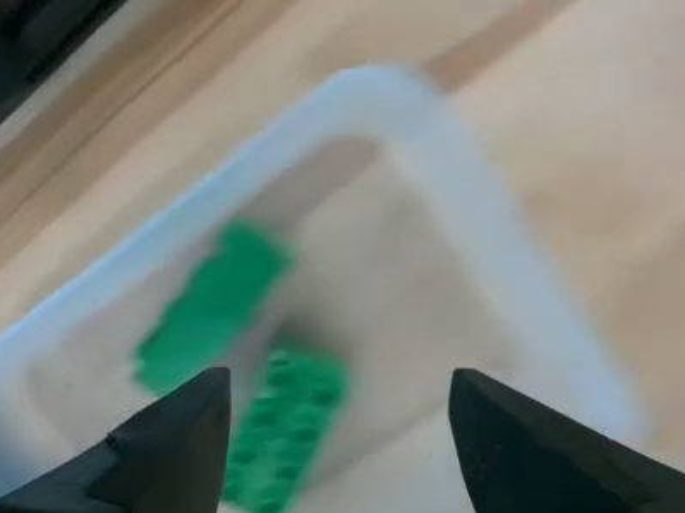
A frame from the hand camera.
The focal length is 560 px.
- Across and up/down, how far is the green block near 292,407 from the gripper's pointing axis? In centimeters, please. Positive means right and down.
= -1.2, 4.5
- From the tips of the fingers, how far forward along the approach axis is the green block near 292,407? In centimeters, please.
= 7.1
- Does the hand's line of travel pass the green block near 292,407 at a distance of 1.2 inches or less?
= No
